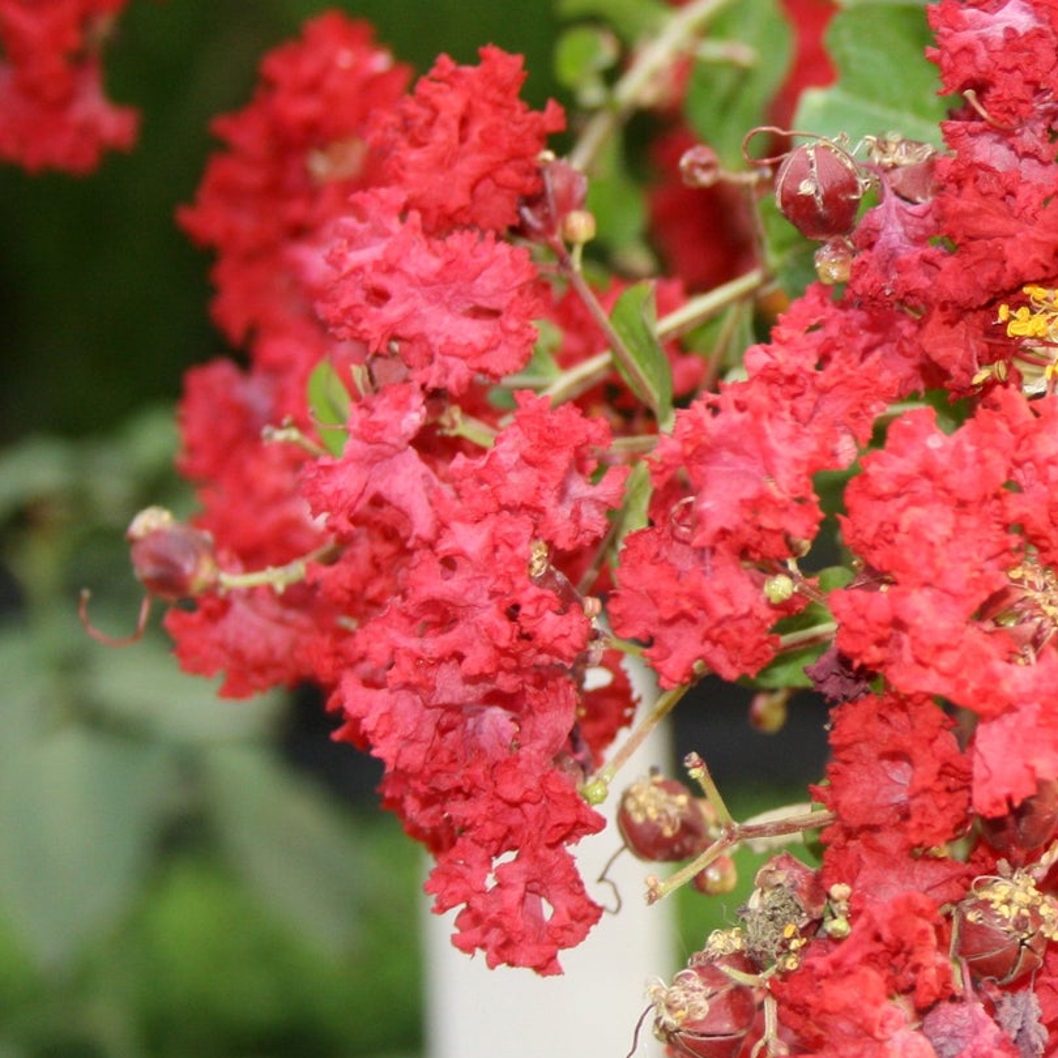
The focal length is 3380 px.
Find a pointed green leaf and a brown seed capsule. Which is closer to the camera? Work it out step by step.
Pointed green leaf: pixel (286, 843), depth ≈ 56.3 cm
Brown seed capsule: pixel (707, 1012), depth ≈ 29.3 cm
Compare the depths: 29.3 < 56.3
Closer: brown seed capsule
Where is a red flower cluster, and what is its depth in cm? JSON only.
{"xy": [413, 463], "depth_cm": 30.8}
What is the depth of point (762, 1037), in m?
0.295
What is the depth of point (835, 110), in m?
0.359
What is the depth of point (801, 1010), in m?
0.290
